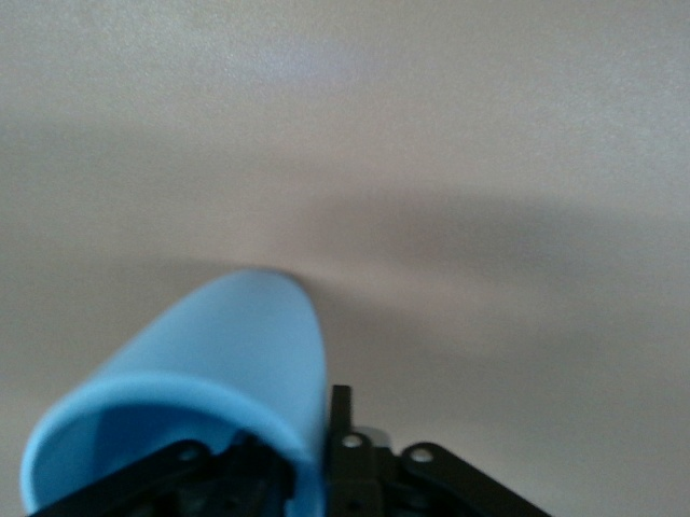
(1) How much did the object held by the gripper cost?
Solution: The photo can't tell us what it cost.
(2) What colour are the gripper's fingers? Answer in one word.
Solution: Black
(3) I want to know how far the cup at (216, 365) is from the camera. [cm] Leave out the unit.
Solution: 11.5
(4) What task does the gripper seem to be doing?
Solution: It seems to be gripping a blue cup by its wall, perhaps to pick it up or set it down.
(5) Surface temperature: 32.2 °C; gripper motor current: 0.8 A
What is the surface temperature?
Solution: 32.2 °C
